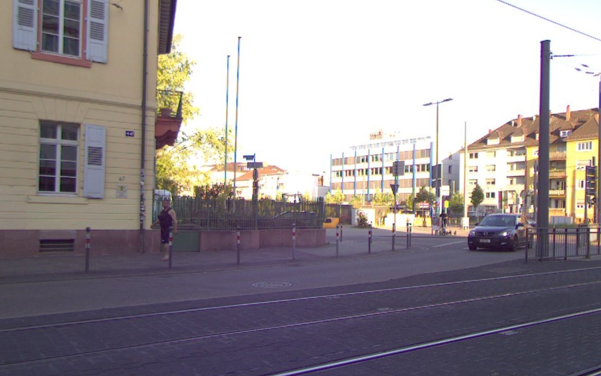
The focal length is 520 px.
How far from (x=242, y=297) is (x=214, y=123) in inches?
2166

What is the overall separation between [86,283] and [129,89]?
7.43 metres

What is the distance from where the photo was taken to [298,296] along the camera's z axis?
8095 millimetres

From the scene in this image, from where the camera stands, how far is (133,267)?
1217 centimetres

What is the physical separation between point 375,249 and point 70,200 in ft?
33.2

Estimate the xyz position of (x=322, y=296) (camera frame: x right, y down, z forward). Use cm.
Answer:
(34, 168, 826)

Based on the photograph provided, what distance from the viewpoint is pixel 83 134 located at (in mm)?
14747

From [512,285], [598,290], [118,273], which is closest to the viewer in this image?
[598,290]

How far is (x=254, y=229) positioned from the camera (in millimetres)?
17855

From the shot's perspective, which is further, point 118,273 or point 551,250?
point 551,250

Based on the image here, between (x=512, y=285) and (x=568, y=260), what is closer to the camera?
(x=512, y=285)

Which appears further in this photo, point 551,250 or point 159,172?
point 159,172

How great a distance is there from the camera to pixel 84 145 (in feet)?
48.4

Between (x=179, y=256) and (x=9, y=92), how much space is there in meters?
6.18

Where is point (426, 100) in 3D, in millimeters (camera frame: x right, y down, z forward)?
(8719, -5822, 36421)

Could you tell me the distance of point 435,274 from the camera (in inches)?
435

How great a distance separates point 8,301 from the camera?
773 centimetres

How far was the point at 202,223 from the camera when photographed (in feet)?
62.9

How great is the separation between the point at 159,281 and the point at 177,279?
0.36 m

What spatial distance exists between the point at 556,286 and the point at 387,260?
5569 mm

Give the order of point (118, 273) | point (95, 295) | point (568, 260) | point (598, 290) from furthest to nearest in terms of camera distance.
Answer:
point (568, 260) → point (118, 273) → point (598, 290) → point (95, 295)

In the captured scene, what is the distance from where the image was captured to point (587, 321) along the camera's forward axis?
6.75 meters

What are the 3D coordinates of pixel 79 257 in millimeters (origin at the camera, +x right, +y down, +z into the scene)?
(-5790, 1755, 13382)
